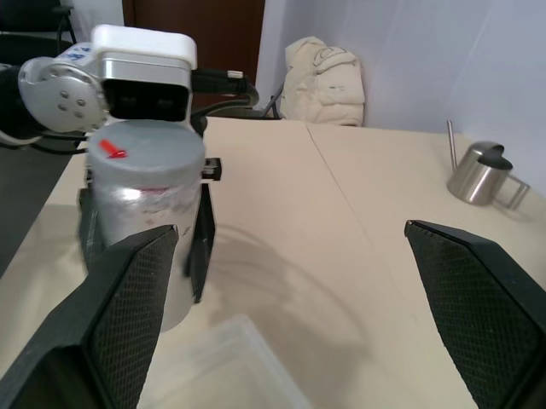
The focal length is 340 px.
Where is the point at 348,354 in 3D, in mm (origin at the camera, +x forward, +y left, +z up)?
(299, -72, -137)

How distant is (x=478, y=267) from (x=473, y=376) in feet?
0.078

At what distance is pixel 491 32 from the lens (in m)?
0.761

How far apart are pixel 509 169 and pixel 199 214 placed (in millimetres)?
571

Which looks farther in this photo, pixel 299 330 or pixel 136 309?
pixel 299 330

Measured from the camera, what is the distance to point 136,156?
0.134 metres

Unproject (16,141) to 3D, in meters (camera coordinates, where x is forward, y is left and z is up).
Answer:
(0.277, 0.207, 0.049)

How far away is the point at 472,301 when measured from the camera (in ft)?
0.237

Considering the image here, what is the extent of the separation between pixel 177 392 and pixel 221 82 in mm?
225

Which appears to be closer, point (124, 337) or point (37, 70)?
point (124, 337)

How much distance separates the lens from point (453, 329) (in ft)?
0.260

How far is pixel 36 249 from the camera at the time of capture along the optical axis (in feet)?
1.132

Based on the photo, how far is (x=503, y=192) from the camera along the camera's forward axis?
602mm

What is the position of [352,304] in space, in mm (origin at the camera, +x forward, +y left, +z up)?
(346, -88, -106)

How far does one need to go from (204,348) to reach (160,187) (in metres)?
0.198

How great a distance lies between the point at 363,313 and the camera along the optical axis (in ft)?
1.111

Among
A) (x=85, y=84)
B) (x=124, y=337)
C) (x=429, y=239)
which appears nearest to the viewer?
(x=124, y=337)

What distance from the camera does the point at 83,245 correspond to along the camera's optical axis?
0.535ft

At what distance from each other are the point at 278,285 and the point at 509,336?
29.7 cm

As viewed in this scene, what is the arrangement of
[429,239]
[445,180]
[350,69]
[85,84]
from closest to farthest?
[429,239], [85,84], [445,180], [350,69]

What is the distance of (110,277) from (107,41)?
12.1 centimetres

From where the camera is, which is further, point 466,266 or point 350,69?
point 350,69

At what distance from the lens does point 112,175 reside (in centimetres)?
12.9
